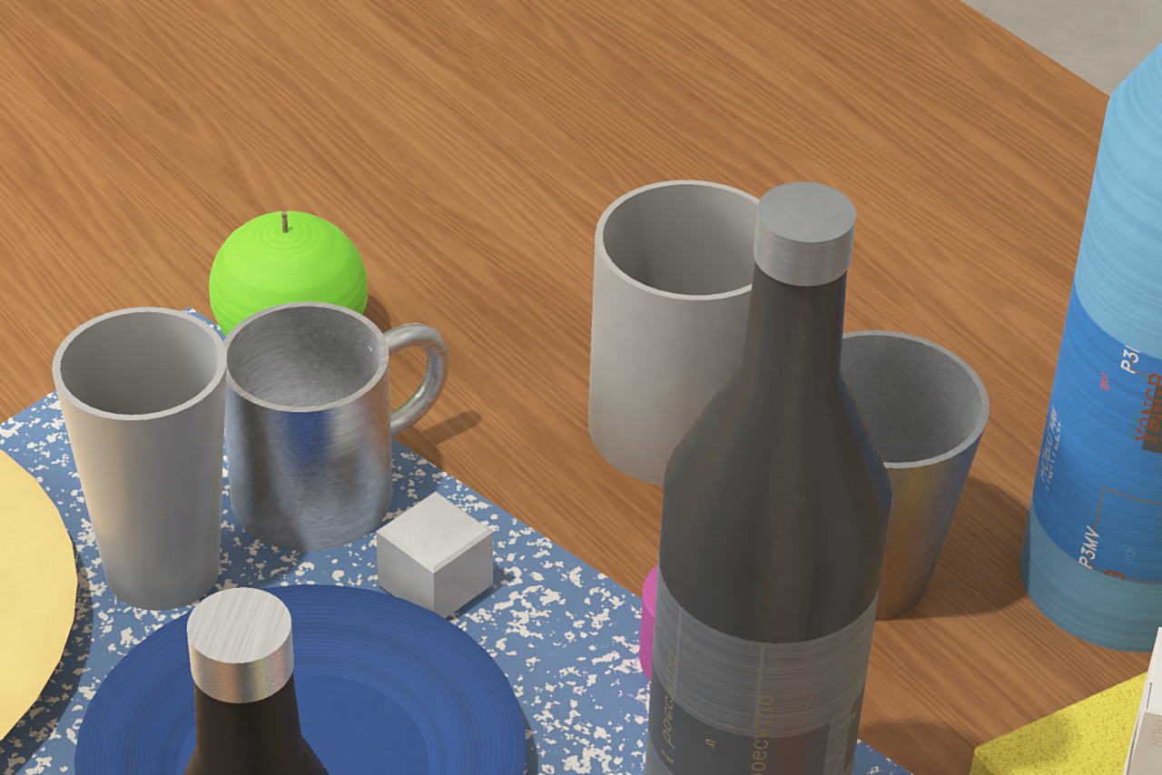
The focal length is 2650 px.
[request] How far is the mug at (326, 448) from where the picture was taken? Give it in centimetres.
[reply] 107.7
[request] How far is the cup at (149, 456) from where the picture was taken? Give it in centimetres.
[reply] 101.8
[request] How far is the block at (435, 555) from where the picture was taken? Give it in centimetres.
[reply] 106.6
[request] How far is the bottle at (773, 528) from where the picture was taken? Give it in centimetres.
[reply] 84.9
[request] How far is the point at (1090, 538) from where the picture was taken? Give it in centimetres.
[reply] 105.4
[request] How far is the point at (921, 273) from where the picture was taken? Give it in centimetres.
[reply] 126.6
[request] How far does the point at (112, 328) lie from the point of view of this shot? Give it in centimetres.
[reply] 105.0
